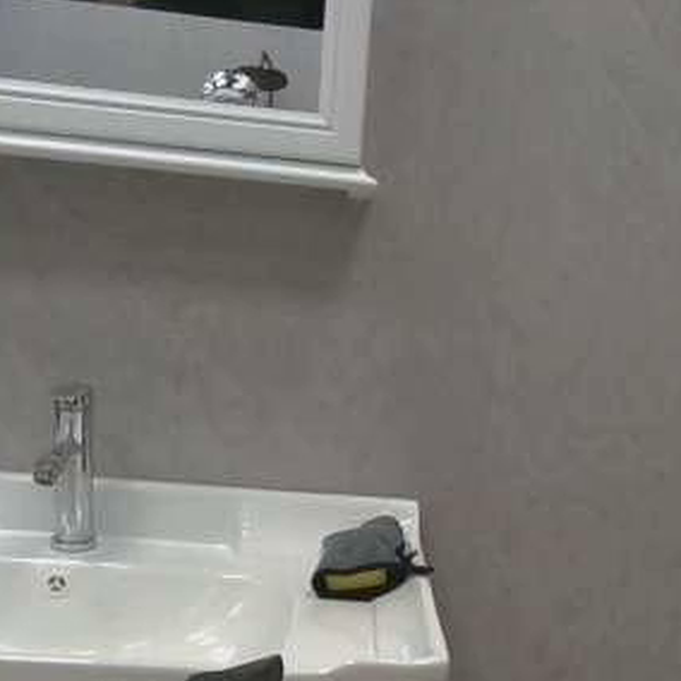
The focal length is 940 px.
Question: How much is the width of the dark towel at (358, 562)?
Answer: Somewhere near 10.5 cm.

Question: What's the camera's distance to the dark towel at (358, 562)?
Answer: The dark towel at (358, 562) sits about 93.9 cm away.

